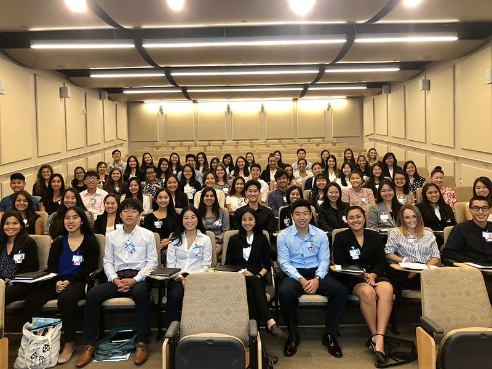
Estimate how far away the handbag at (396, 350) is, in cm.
310.5
